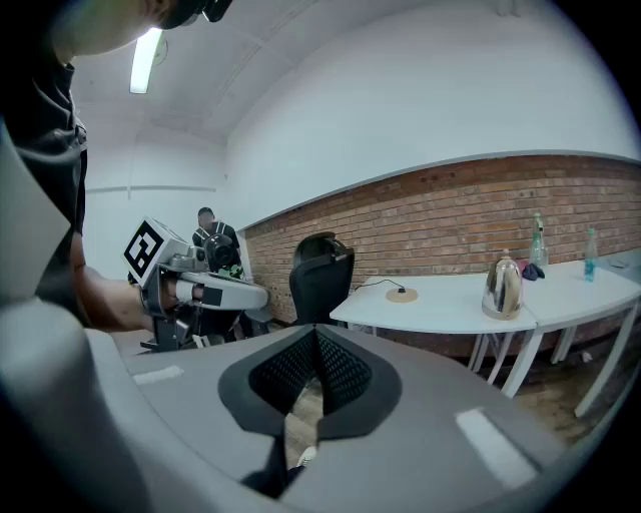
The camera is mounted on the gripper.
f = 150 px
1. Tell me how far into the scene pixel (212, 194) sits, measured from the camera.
81.7 inches
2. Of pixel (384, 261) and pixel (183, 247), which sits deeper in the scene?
pixel (384, 261)
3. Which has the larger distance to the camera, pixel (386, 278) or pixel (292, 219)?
pixel (292, 219)
